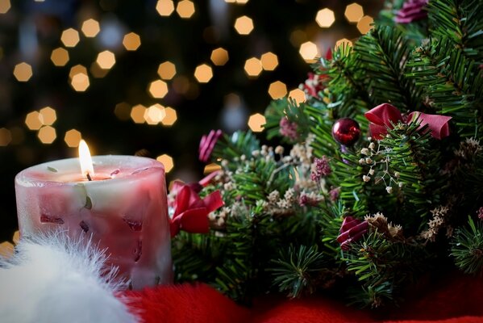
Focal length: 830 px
The span of the candle flame from edge to edge is 0.006m.
The maximum extent of the candle flame is roughly 0.020m.
End to end, the red ribbon bow at x=395, y=115 spans about 0.041m.
The true length of the lit candle, not its pixel size, is 0.082m.
The real-world width of the red bauble ornament is close to 0.014m.
